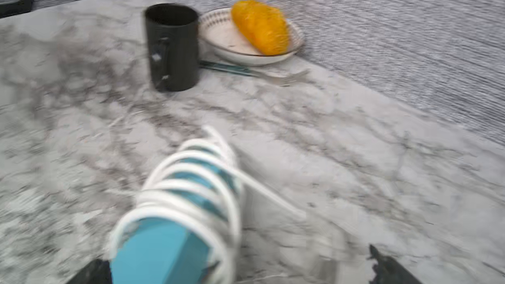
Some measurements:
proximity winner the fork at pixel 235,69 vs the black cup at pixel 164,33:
black cup
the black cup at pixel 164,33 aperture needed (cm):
7.0
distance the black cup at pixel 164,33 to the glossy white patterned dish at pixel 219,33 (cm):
21.2
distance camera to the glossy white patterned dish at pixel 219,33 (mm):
570
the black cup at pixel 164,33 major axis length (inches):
5.0
